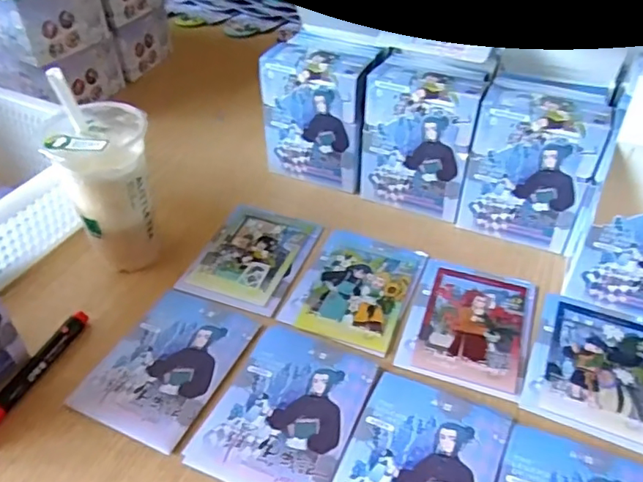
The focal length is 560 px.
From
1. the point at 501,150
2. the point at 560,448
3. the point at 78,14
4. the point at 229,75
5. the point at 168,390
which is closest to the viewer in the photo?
the point at 560,448

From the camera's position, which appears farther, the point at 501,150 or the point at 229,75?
the point at 229,75

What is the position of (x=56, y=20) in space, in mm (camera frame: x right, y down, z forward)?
(-337, -280, 705)

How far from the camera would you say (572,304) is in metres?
0.535

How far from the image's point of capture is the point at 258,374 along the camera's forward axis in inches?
18.76

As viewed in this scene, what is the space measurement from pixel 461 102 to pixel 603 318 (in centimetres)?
24.3

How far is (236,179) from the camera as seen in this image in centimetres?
72.8

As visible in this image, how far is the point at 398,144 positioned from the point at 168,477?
38.4 cm

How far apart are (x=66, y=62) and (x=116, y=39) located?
0.342 feet

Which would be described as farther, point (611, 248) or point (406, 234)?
point (406, 234)

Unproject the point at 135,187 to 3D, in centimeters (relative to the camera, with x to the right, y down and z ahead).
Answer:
(-17.3, -4.9, 51.4)

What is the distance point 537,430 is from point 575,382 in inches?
2.55

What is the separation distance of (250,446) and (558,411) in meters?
0.250

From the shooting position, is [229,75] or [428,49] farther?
[229,75]

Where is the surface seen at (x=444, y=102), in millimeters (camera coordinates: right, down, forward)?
(119, -134, 538)

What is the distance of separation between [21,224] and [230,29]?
0.606 meters

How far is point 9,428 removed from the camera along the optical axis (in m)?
0.453

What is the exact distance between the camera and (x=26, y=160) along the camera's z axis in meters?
0.664

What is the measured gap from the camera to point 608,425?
442 mm

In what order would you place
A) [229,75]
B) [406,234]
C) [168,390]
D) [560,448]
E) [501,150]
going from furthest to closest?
[229,75] → [406,234] → [501,150] → [168,390] → [560,448]

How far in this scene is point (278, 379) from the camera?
47.3cm

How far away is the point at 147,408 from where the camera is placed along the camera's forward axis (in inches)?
18.06

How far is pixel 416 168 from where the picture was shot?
601 millimetres
